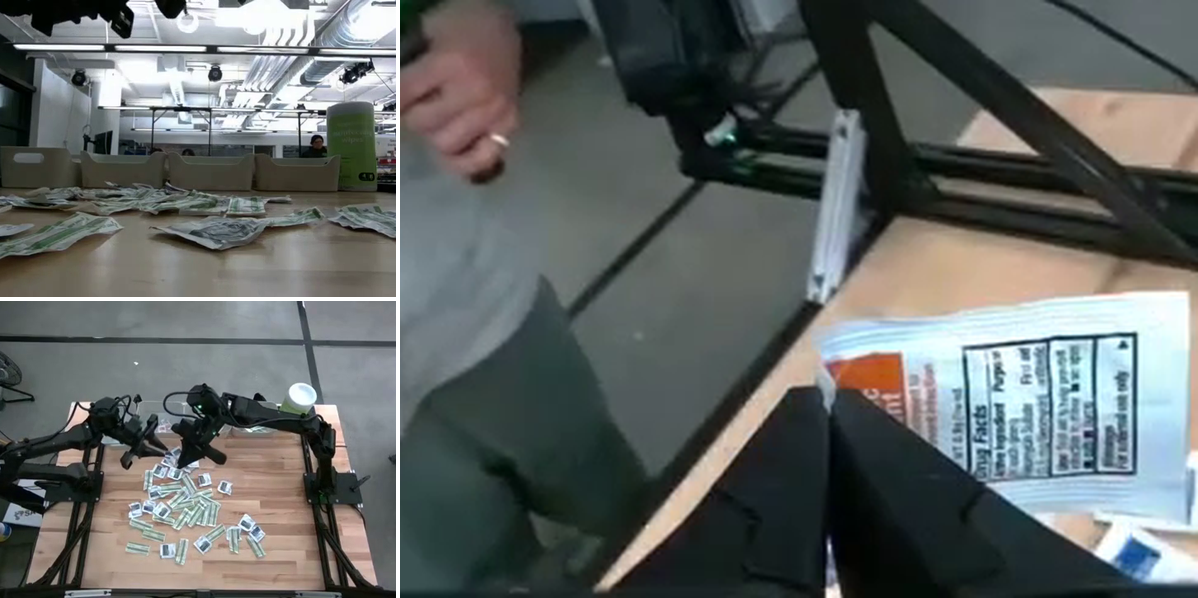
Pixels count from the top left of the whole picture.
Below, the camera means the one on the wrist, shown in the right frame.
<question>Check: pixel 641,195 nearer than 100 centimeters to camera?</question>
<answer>No.</answer>
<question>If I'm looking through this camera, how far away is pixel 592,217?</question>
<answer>About 274.5 centimeters.</answer>
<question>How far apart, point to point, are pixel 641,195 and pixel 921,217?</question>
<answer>About 218.1 centimeters.</answer>
